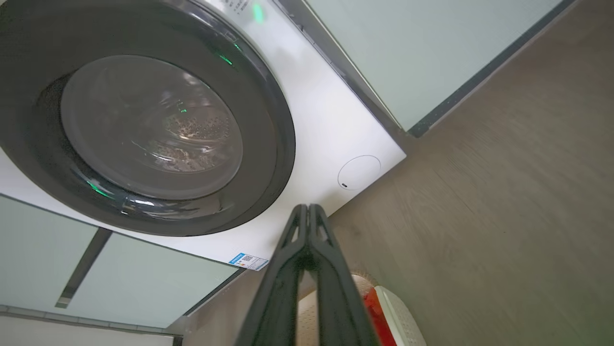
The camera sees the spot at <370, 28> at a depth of 400 millimeters.
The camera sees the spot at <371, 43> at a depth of 416 millimeters.
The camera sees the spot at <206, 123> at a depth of 440 millimeters.
